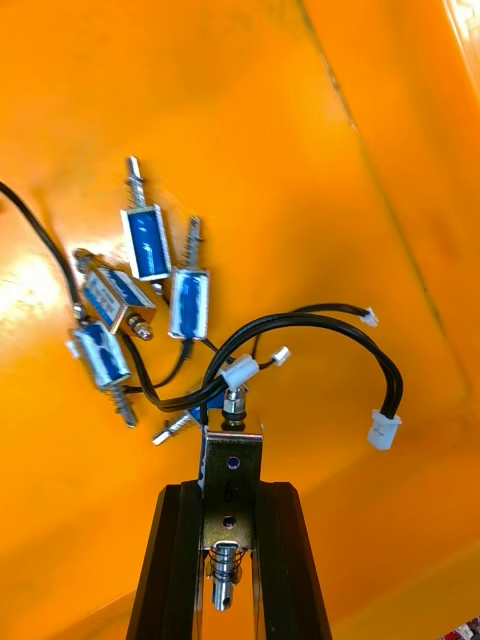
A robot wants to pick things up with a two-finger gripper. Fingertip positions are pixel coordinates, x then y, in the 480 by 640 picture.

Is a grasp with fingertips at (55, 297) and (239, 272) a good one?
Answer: Yes

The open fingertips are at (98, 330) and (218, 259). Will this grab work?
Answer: Yes

